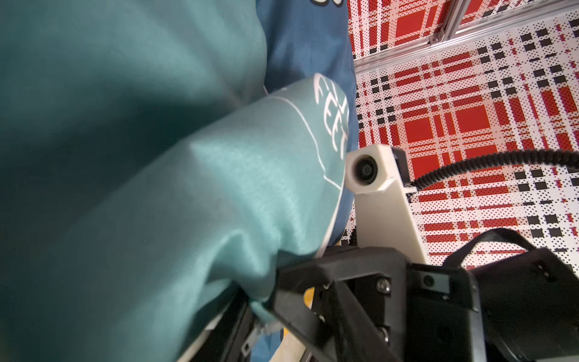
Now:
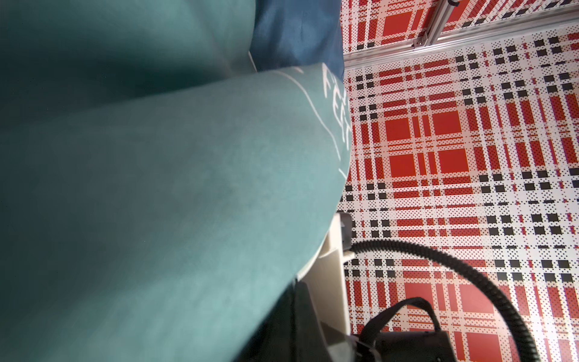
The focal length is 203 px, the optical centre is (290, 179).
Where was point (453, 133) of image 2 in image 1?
[481, 129]
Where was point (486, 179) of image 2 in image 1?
[523, 176]
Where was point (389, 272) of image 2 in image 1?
hidden
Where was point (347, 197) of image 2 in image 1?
hidden
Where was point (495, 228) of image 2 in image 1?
[539, 230]
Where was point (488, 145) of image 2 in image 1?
[522, 139]
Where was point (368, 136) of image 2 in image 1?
[388, 139]
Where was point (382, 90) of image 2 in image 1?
[399, 92]
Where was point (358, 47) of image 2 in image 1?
[371, 51]
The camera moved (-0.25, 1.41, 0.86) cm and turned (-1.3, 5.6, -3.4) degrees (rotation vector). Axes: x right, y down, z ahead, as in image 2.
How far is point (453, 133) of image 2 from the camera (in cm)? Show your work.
In image 1: (481, 129)
Lens distortion: small
Without the rotation = (481, 129) rotated by (1.3, -5.6, 3.4) degrees = (450, 138)
Shift in y = 138 - 133 = 5 px, too small to triangulate
Depth by eye ≈ 60.7 cm
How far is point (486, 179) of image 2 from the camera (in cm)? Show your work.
In image 1: (523, 176)
Lens distortion: small
Without the rotation = (523, 176) rotated by (1.3, -5.6, 3.4) degrees = (481, 184)
Shift in x = 481 - 486 = -5 px, too small to triangulate
Depth by eye ≈ 56.7 cm
